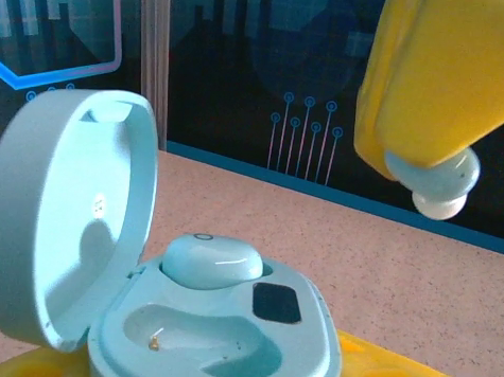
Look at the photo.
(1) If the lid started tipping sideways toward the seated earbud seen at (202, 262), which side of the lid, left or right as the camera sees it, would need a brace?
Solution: right
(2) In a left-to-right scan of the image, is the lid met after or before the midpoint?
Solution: before
